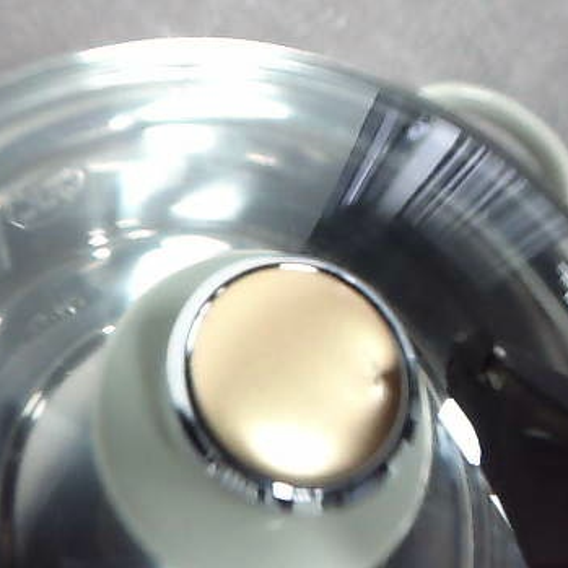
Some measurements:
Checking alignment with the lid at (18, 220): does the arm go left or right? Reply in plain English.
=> I'd say left.
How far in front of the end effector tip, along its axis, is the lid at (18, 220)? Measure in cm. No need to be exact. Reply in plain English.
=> 10 centimeters ahead.
